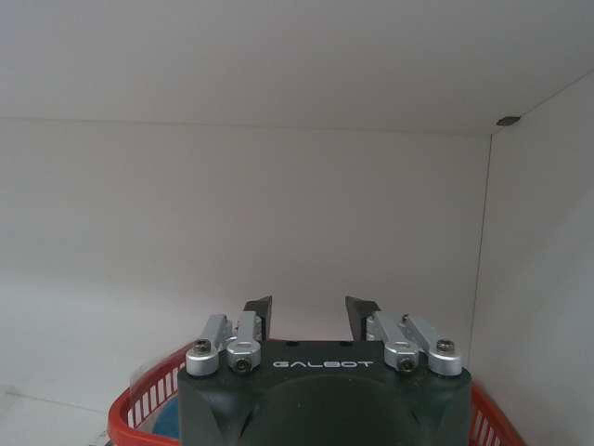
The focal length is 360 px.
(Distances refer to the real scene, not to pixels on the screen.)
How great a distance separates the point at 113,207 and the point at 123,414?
24.3 centimetres

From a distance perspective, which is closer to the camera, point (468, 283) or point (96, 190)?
point (468, 283)

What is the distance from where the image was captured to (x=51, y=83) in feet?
0.902

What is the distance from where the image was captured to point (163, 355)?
39.4 cm

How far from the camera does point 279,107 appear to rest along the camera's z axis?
0.292 meters

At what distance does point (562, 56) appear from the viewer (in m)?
0.170

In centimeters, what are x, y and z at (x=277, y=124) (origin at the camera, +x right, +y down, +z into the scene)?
(-1.5, -9.7, 34.9)

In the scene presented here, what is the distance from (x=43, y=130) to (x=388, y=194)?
39.6cm

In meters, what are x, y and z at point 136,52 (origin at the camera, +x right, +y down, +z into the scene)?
(-0.089, -0.100, 0.206)

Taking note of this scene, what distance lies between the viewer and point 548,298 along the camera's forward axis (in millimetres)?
206

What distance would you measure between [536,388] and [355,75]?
0.696ft

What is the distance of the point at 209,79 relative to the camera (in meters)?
0.241

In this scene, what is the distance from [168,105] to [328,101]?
14.1cm

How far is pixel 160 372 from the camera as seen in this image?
0.919 feet

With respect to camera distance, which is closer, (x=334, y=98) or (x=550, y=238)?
(x=550, y=238)

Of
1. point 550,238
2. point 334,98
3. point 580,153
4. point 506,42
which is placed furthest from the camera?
point 334,98

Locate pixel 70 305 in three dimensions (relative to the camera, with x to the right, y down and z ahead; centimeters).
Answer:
(-25.6, 9.1, 41.5)

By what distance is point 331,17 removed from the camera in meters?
0.153

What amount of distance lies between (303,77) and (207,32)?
68 millimetres

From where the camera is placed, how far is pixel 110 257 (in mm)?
404

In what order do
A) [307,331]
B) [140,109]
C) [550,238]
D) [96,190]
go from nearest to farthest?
[550,238] < [140,109] < [307,331] < [96,190]

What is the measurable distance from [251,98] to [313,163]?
0.105 metres

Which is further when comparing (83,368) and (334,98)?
(83,368)
